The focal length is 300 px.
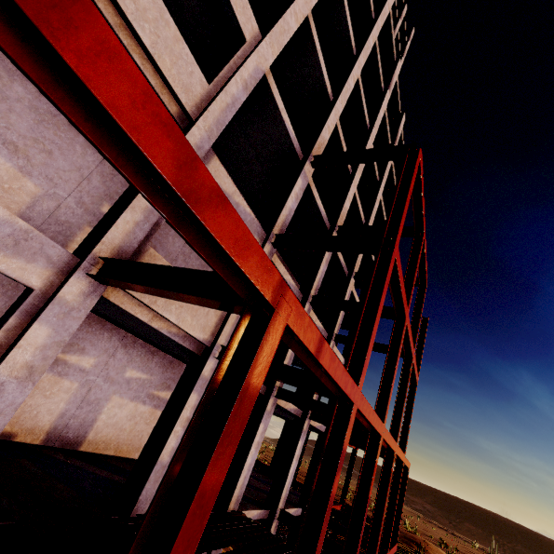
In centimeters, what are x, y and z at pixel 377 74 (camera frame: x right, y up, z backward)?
(637, 1282, -1878)

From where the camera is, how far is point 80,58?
1.40 meters

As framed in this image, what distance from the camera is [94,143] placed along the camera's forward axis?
1.81m

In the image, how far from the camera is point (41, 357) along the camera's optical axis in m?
4.74

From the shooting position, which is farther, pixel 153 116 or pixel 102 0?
pixel 102 0

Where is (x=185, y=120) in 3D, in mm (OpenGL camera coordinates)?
(-2109, 3616, -6881)

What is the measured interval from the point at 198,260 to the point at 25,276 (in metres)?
8.21

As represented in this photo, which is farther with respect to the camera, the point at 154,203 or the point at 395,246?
the point at 395,246

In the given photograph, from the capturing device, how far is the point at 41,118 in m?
7.73

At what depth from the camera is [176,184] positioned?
1.91 metres

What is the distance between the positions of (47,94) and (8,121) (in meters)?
8.17

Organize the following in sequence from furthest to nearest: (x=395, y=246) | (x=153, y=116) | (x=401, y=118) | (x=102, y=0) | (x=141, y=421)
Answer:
(x=401, y=118), (x=141, y=421), (x=395, y=246), (x=102, y=0), (x=153, y=116)

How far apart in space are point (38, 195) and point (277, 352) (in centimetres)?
900

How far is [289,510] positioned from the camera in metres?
14.0

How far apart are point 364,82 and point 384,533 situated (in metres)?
25.3

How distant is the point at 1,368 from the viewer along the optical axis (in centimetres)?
434

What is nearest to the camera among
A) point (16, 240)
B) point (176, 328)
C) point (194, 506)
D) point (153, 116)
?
point (153, 116)

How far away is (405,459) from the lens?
50.5ft

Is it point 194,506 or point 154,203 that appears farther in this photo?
point 194,506

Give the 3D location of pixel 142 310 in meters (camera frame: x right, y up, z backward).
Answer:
(-2.91, -0.72, -6.48)

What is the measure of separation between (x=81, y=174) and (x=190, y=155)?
341 inches

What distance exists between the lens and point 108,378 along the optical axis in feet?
32.8

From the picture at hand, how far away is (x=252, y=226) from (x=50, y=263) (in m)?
5.38
